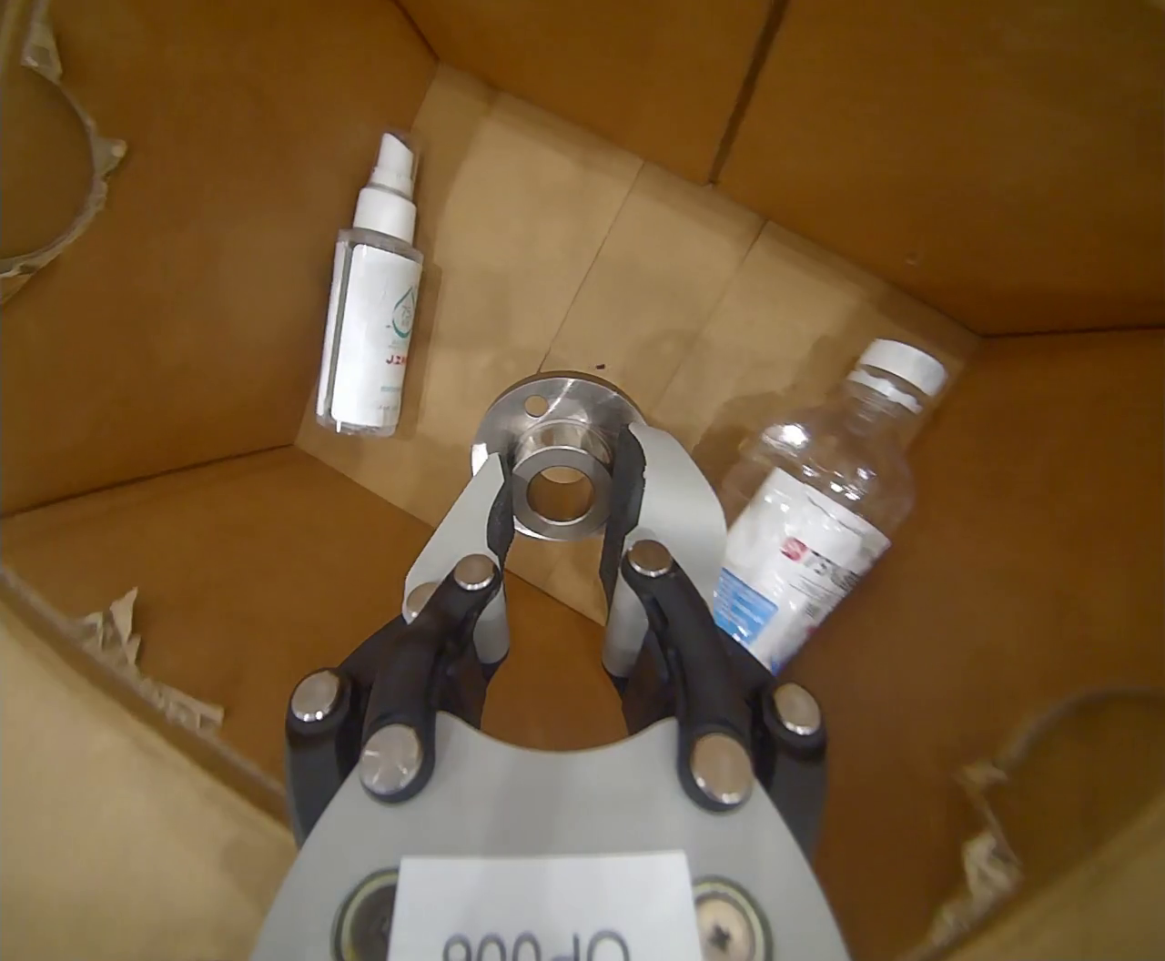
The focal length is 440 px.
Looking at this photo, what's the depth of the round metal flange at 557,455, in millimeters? About 129 mm.
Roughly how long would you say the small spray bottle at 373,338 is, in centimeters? About 13.9 cm.
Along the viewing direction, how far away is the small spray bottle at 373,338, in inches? About 7.9 in.
